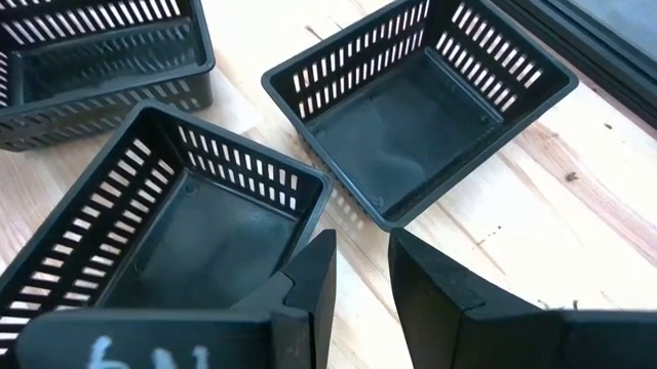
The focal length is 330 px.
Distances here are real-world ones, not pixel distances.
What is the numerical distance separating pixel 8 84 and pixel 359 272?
0.287 meters

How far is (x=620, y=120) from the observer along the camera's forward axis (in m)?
0.266

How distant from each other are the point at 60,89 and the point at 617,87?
17.29 inches

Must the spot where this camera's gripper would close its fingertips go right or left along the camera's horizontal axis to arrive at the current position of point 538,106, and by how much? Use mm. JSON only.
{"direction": "right", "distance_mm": 116}

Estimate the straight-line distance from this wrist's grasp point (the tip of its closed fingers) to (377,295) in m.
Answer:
0.113

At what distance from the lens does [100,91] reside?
0.191 meters

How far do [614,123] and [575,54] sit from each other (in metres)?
0.065

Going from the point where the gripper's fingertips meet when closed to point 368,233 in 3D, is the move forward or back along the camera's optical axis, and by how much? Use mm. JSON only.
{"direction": "forward", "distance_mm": 112}

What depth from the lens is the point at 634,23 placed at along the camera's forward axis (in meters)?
0.291

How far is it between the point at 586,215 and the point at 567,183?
0.026m

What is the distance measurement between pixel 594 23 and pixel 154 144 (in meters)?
0.356

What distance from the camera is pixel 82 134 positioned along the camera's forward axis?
0.743 ft

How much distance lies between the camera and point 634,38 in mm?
281

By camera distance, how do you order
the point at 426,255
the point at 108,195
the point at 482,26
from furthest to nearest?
the point at 482,26 > the point at 108,195 > the point at 426,255

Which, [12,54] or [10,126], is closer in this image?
[10,126]

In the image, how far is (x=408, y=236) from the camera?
9.7 centimetres

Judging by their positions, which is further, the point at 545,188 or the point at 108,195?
the point at 545,188

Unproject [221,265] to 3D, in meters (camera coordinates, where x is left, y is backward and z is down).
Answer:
(0.070, -0.209, 0.049)

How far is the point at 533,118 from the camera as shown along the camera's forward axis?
0.645 ft

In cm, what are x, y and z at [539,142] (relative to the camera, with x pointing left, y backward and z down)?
(-16.1, -25.7, -3.5)

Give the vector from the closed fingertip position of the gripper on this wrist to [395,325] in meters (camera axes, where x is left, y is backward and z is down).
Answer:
(-0.028, -0.094, 0.066)

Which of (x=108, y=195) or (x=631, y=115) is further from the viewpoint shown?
(x=631, y=115)

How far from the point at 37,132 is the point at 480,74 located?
1.009 ft

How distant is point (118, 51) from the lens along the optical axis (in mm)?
262

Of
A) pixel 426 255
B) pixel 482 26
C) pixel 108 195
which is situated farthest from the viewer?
pixel 482 26

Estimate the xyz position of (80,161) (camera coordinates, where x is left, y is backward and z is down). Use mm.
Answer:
(174, -227, -18)

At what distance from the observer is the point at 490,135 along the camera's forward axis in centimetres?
24.9
